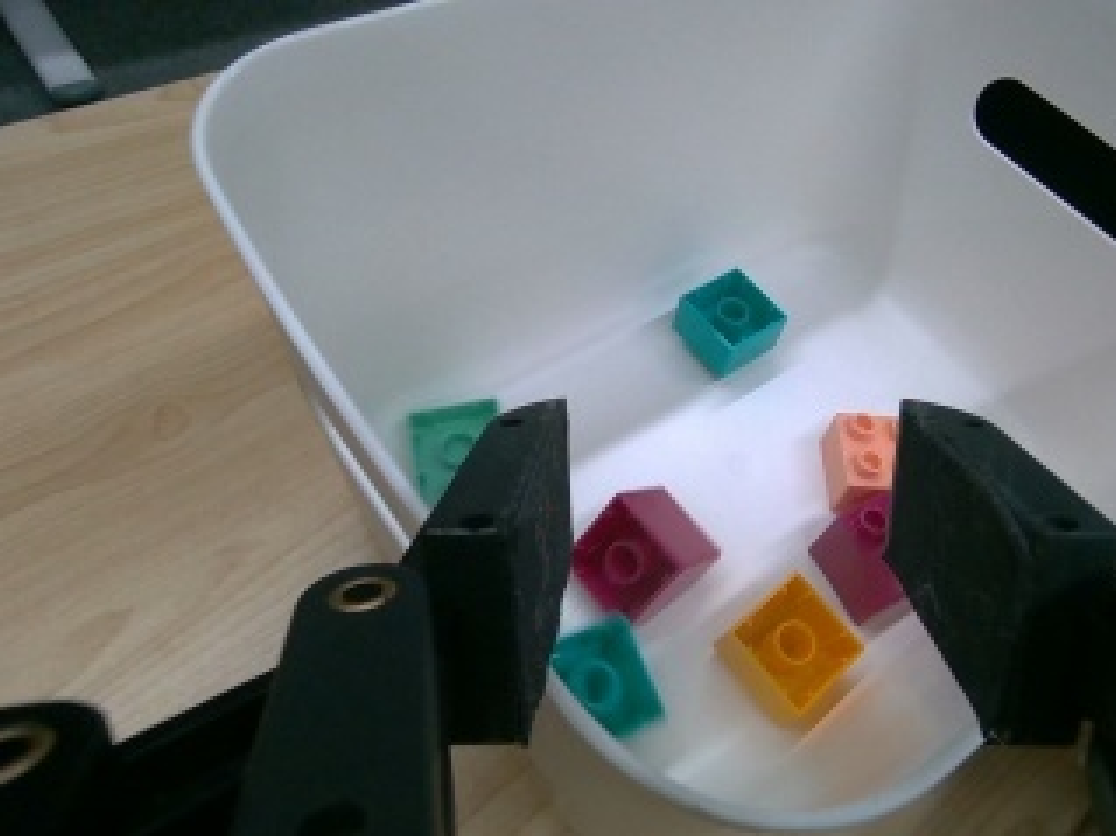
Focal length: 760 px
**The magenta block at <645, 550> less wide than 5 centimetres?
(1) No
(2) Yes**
2

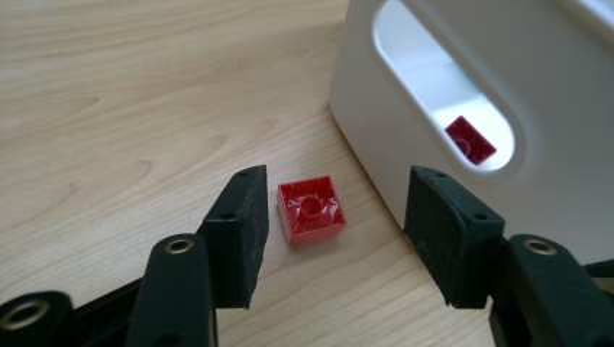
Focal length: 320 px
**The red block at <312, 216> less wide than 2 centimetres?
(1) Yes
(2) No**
2

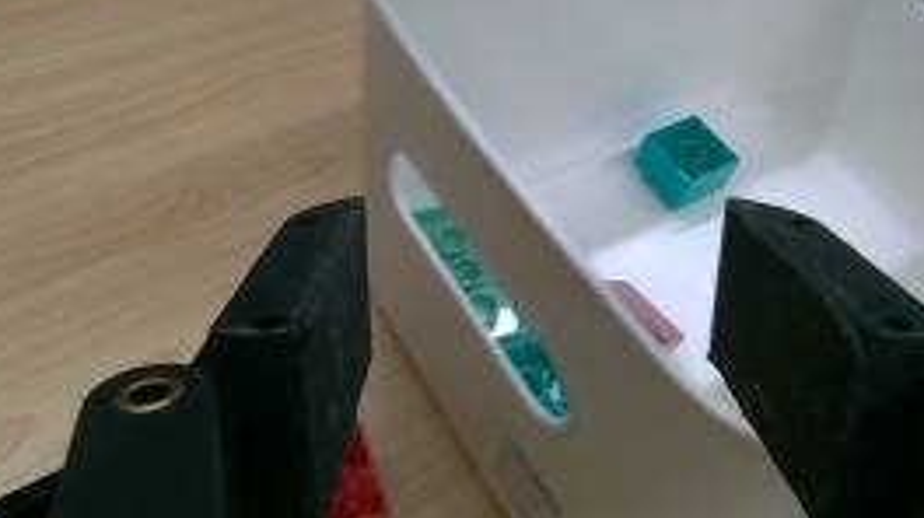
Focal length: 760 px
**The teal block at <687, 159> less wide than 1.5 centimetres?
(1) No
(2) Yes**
1

